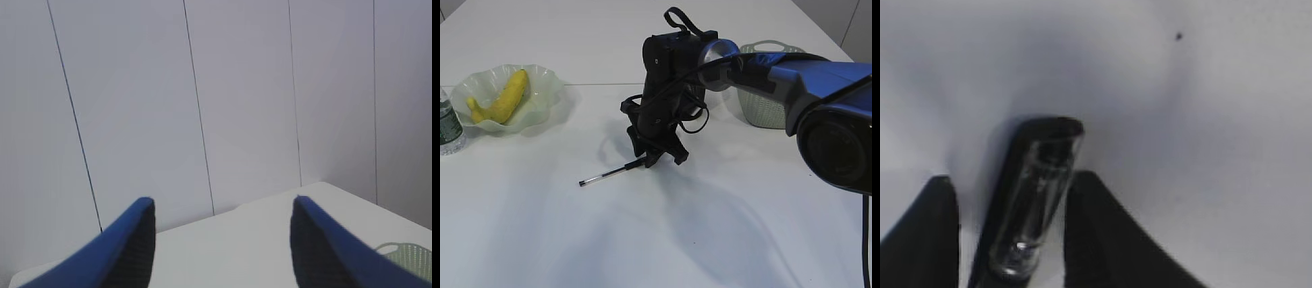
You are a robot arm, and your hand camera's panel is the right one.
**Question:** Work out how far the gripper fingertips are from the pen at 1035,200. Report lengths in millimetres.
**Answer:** 9 millimetres

